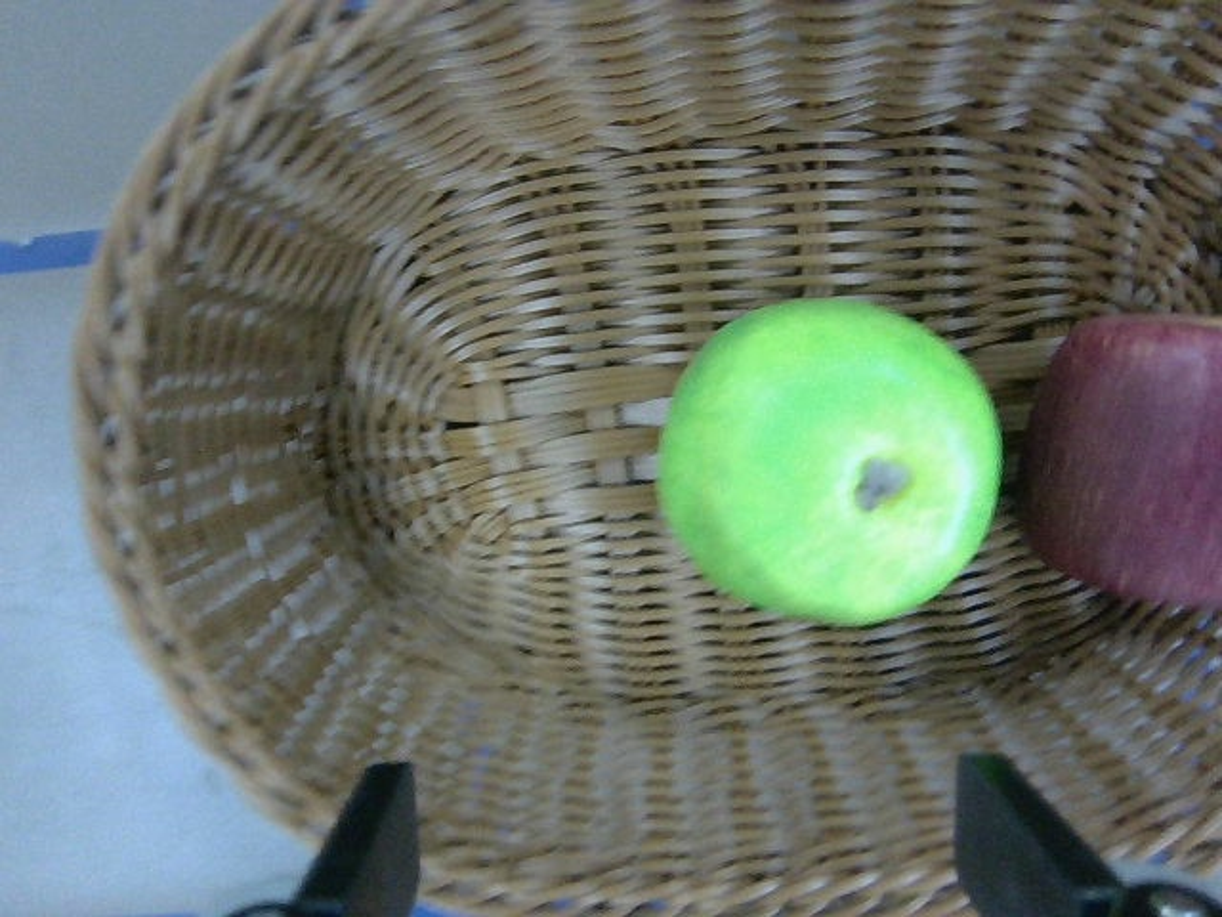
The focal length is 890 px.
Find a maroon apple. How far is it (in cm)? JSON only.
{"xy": [1121, 449], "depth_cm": 20.1}
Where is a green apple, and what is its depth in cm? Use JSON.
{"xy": [829, 463], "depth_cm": 18.7}
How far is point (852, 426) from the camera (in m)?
0.186
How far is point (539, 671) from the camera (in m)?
0.279
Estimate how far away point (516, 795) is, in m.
0.249
